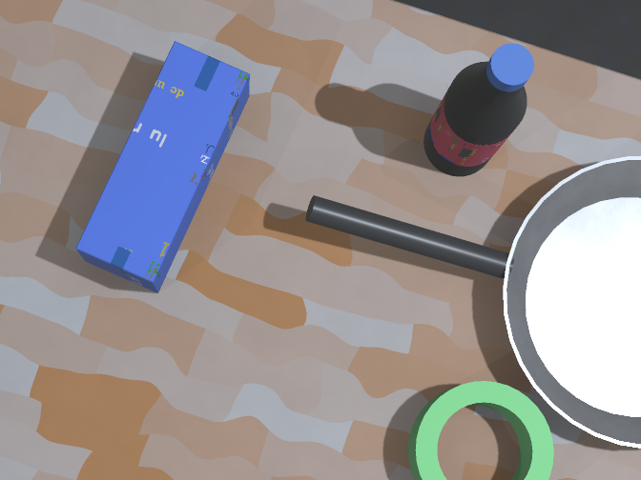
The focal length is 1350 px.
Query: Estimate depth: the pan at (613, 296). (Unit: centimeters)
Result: 113.4 cm
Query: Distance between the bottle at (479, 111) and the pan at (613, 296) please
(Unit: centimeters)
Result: 24.3 cm
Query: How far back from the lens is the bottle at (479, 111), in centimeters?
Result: 98.6 cm
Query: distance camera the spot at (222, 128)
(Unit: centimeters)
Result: 107.0 cm
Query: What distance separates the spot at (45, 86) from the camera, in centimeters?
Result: 113.8 cm
